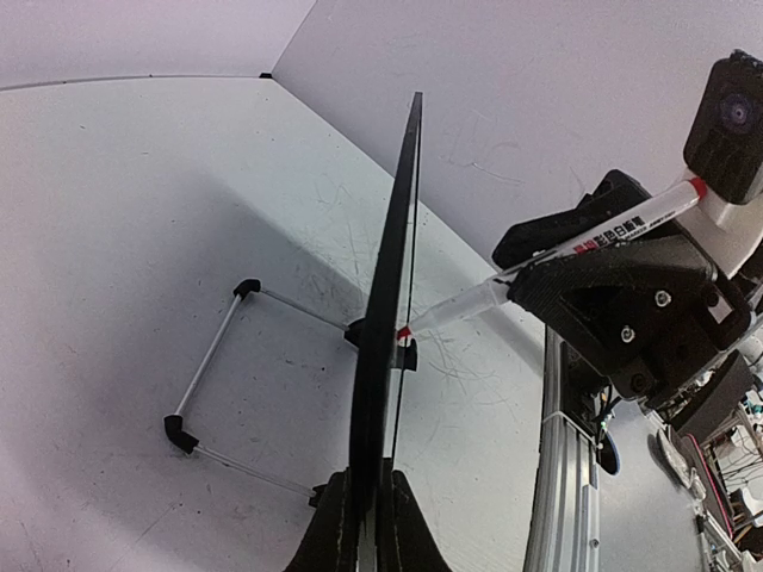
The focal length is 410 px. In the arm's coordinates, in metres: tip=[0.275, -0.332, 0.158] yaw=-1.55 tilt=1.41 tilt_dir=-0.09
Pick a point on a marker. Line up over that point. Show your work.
Marker: pixel (663, 207)
Where the gripper would land: (213, 567)
Gap right in the picture ≈ 0.062 m
Gap up in the picture ≈ 0.068 m
Picture right, in the arm's axes = (cos(yaw), sin(yaw)) = (cos(-1.55), sin(-1.55)) = (0.021, -1.000)
Picture up, in the arm's axes = (-sin(yaw), cos(yaw)) = (1.000, 0.021)
Move = gap right × picture right + gap up × picture up = 0.062 × (0.021, -1.000) + 0.068 × (1.000, 0.021) = (0.069, -0.061) m
New position = tip + move = (0.275, -0.332) + (0.069, -0.061) = (0.344, -0.393) m
Length of the move = √(0.069² + (-0.061)²) = 0.092 m
Lined up to begin with (within 0.02 m)? 0.092 ≥ 0.02, so no
